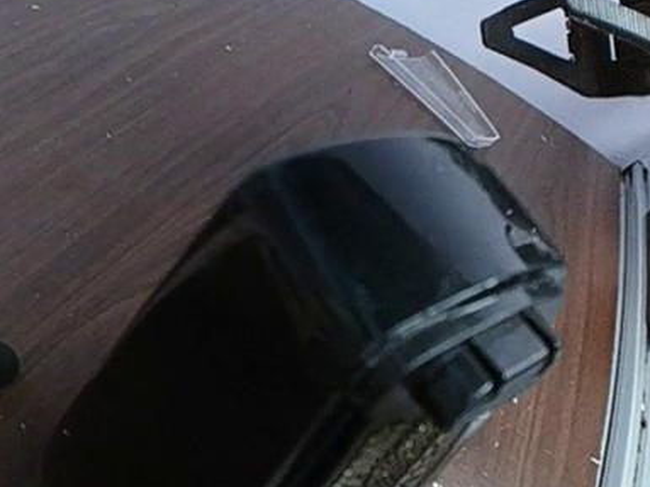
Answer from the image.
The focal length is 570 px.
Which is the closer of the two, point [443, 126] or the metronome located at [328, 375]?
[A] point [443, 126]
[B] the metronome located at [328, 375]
[B]
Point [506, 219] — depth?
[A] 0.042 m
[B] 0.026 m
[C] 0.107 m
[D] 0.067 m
[D]
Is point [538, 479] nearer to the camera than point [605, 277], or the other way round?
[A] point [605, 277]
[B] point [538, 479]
[B]
